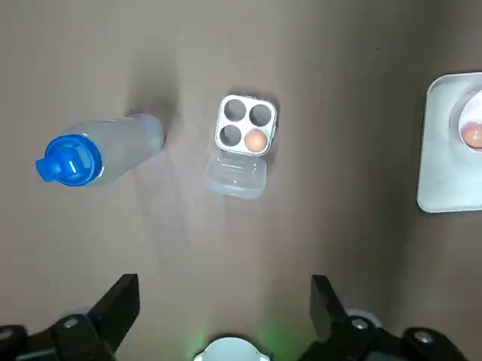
What's the minimum gripper opening that fits around the bottle?
Answer:
Approx. 85 millimetres.
Find the true width of the egg box @ x=242, y=114.
Answer:
Approx. 109 millimetres.
